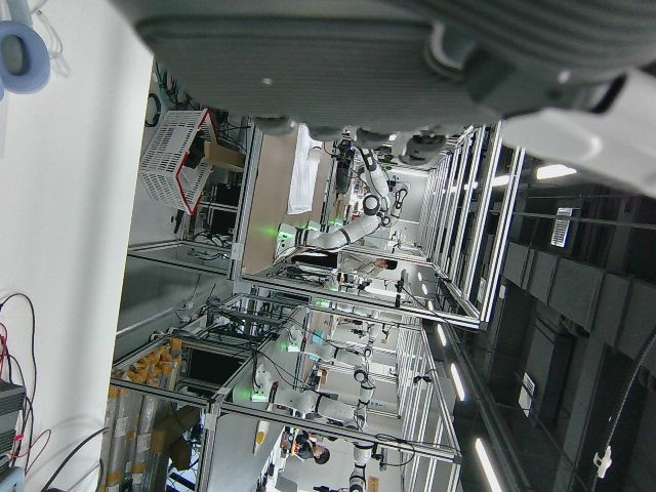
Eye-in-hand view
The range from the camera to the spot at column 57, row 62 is 33.8 in.
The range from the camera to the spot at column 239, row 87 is 4.2 in.
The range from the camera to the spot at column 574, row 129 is 3.9 in.
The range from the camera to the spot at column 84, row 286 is 38.7 in.
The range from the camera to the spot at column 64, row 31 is 33.7 in.
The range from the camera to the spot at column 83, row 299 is 38.9 in.
